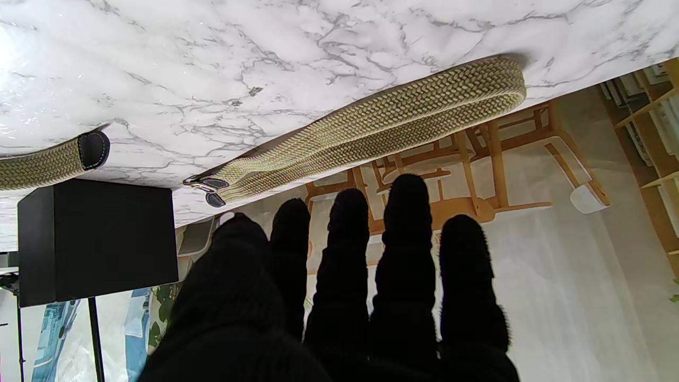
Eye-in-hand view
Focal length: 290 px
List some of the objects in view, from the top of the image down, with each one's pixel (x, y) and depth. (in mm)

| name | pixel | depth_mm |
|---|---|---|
| book | [652, 78] | 490 |
| book | [632, 87] | 498 |
| beige woven belt | [431, 108] | 265 |
| book | [630, 128] | 494 |
| book | [668, 142] | 473 |
| beige woven belt | [84, 153] | 271 |
| wooden bookshelf | [659, 190] | 465 |
| black box | [78, 239] | 344 |

